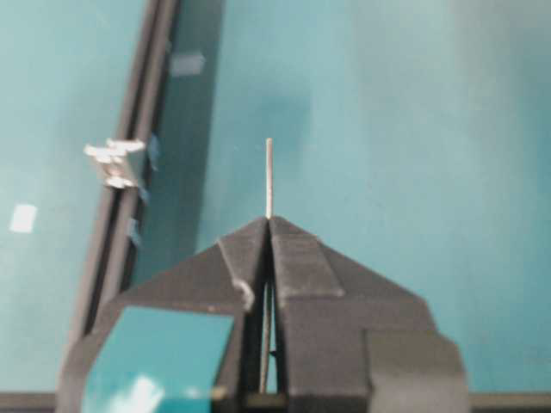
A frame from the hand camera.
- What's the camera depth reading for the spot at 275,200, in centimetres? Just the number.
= 33.5
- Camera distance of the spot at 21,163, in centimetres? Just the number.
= 35.3
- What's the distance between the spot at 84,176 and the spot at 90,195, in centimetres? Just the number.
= 1.5
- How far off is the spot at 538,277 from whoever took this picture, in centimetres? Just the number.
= 30.3
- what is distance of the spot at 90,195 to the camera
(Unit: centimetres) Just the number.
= 33.9
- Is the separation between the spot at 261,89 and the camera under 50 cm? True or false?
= True
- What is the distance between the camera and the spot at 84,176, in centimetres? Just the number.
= 34.7
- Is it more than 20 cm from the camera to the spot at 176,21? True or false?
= True
